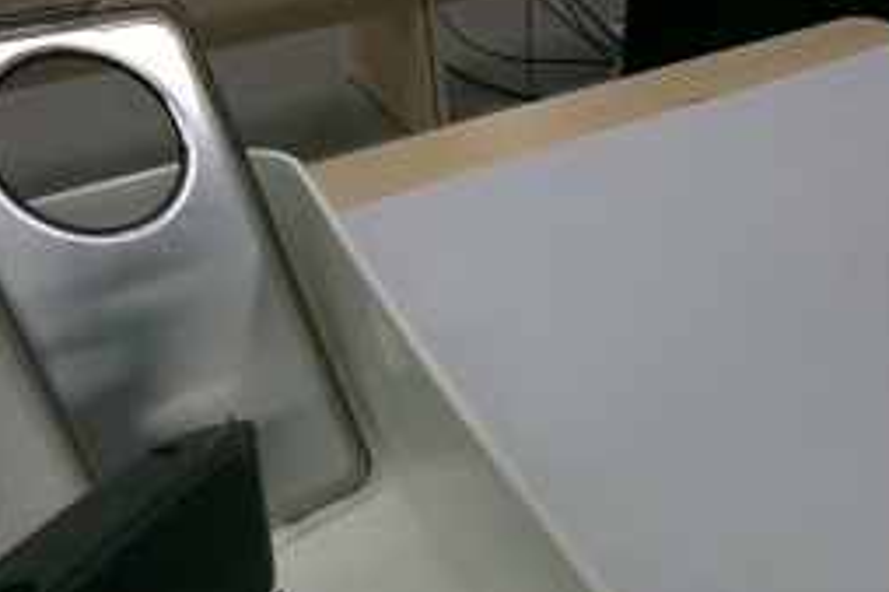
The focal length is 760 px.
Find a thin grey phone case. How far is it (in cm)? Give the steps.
Location: (152, 310)
Edges: (4, 318), (258, 192)
Span in pixels = √((258 − 4)² + (318 − 192)²) = 284 px
Actual span ≈ 7.9 cm
Depth = focal length × actual span ÷ span in pixels = 760 × 7.9 ÷ 284 = 21.1 cm
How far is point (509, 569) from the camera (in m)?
0.178
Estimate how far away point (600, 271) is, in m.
0.362
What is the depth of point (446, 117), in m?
1.804
